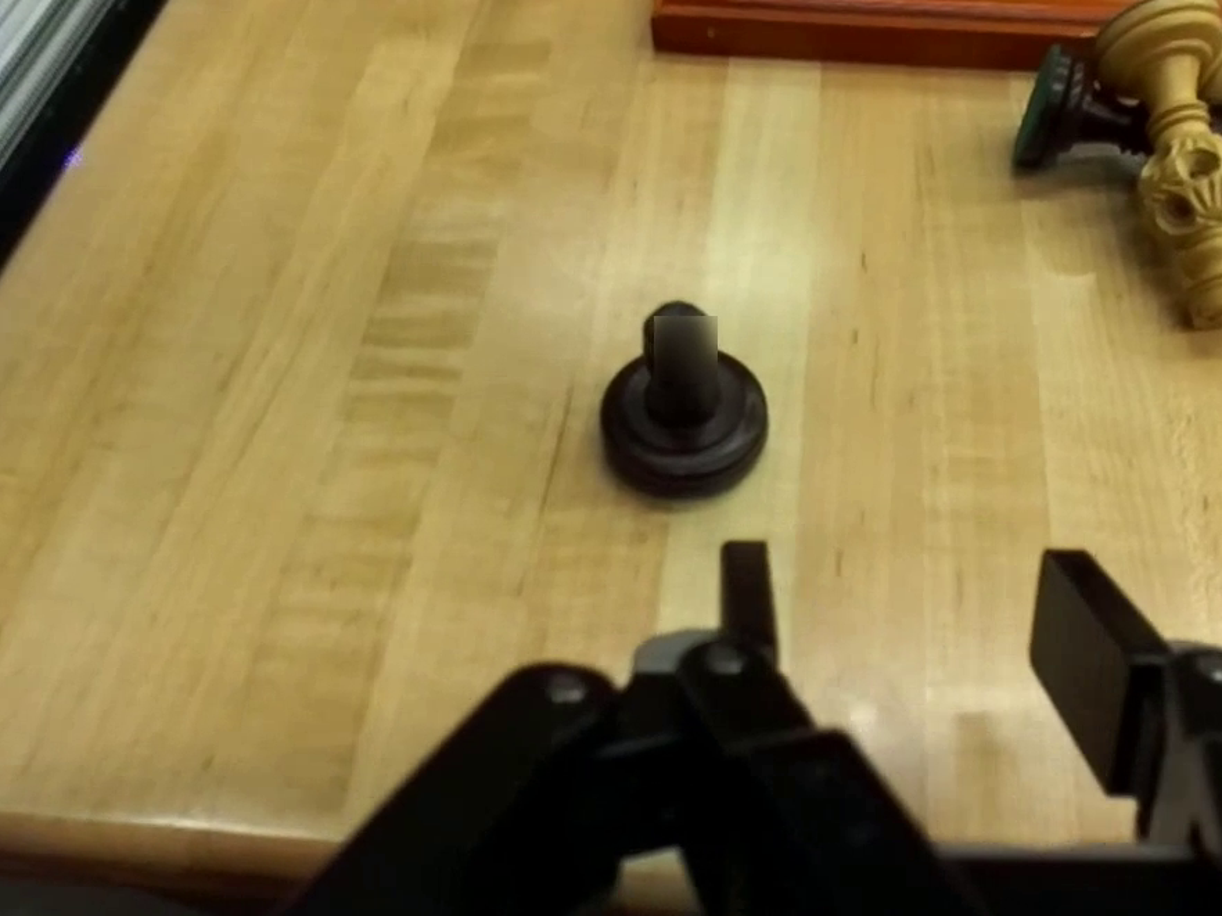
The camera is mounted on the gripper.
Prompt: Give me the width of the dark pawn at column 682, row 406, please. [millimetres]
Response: roughly 35 millimetres

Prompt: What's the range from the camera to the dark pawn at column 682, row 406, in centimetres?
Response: The dark pawn at column 682, row 406 sits about 20.6 centimetres away.

